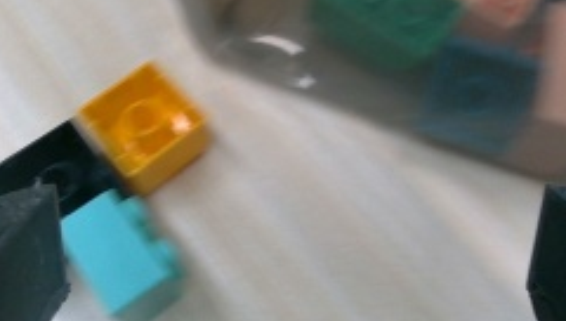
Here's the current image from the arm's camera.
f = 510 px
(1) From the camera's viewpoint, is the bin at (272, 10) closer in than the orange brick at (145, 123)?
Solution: no
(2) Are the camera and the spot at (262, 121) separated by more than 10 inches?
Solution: no
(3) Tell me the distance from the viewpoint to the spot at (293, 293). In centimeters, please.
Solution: 16.8 centimeters
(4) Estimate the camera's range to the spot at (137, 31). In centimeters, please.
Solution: 21.0 centimeters
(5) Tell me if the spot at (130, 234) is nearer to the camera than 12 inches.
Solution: yes
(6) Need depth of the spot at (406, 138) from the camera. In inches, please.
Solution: 7.7 inches
